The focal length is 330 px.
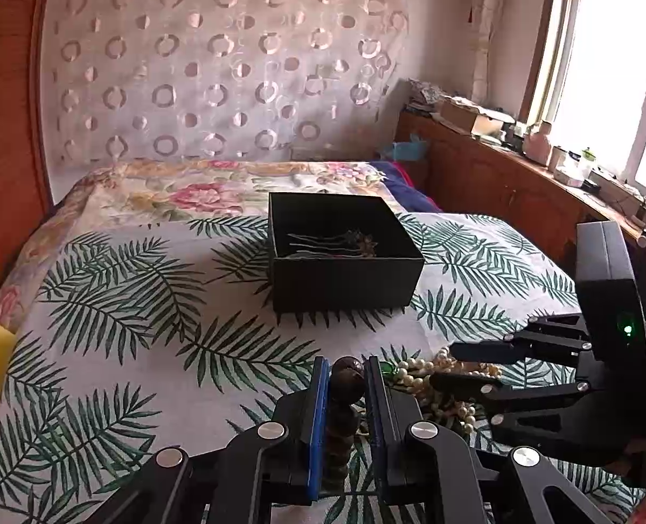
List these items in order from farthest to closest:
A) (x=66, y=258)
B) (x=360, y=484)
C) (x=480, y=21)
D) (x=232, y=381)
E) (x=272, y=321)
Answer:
(x=480, y=21), (x=66, y=258), (x=272, y=321), (x=232, y=381), (x=360, y=484)

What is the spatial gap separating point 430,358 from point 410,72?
2320 millimetres

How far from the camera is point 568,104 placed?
1.447 meters

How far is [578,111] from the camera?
1381mm

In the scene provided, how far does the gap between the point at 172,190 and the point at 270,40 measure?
1220 millimetres

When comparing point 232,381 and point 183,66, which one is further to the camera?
point 183,66

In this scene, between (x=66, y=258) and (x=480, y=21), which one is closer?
(x=66, y=258)

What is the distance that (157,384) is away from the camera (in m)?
0.204

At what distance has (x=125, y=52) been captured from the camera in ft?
4.580

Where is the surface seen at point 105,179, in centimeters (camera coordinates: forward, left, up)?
(106.5, 85.2, 33.4)

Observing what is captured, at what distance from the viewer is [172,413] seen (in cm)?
18.7

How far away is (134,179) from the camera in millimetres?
1127

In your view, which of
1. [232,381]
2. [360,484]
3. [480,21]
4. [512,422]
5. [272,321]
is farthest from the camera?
[480,21]

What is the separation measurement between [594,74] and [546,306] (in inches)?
75.97

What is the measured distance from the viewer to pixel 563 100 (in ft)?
4.824

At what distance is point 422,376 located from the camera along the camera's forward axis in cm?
22.4

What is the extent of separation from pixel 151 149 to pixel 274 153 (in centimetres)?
81.5

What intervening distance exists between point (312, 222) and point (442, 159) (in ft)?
5.689

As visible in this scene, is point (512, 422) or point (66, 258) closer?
point (512, 422)

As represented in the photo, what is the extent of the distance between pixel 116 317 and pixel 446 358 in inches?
11.07

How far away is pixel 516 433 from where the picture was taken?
137mm

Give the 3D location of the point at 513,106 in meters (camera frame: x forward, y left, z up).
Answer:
(1.692, -1.182, 1.023)

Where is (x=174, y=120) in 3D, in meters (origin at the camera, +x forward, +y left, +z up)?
(1.756, 0.917, 0.875)
